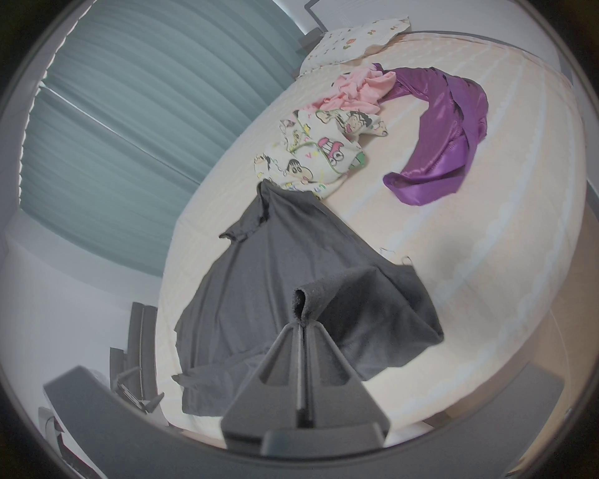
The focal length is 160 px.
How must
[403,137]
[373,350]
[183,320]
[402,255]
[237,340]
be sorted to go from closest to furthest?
[373,350] → [402,255] → [403,137] → [237,340] → [183,320]

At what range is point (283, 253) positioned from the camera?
0.856 feet

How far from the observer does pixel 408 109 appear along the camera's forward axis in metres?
0.217

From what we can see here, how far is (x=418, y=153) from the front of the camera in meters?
0.170

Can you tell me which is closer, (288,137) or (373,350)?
(373,350)

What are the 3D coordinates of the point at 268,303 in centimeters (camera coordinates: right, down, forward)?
(-4.8, 9.8, 23.9)

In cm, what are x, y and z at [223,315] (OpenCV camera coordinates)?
(-15.6, 15.4, 29.6)

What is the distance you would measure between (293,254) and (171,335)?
2.084ft

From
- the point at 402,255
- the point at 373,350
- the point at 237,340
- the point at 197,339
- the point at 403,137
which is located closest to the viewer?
the point at 373,350

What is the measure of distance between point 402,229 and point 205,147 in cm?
164.6

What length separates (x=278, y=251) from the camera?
269 millimetres

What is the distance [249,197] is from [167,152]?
1.406 meters

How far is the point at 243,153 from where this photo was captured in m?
0.685

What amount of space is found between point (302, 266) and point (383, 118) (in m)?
0.318

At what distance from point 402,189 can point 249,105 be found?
157.1cm

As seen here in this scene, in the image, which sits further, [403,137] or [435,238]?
[403,137]

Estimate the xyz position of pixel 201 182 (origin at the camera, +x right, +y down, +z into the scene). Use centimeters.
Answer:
(-97.8, -57.8, 141.3)

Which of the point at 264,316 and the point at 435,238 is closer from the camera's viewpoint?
the point at 435,238

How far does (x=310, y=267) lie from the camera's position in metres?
0.219

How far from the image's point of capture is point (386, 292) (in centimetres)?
14.2

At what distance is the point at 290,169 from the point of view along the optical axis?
255 millimetres

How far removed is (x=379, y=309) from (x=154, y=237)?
2.383 meters

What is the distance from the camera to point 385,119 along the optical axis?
24.3 centimetres
